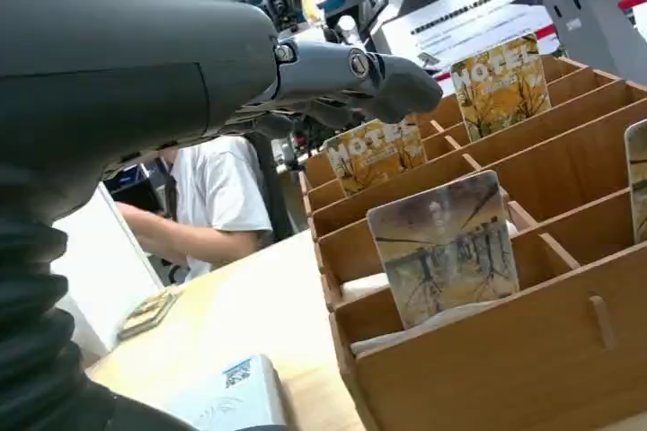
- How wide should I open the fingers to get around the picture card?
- About 0.050 metres across.
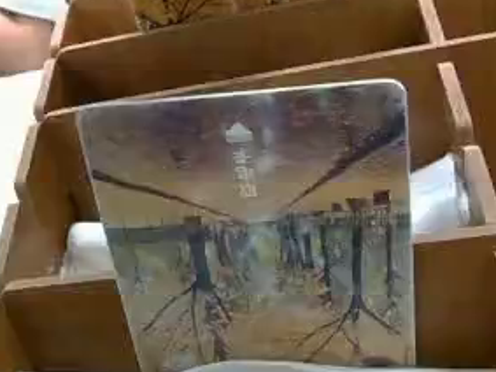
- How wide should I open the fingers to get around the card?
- About 0.050 metres across.
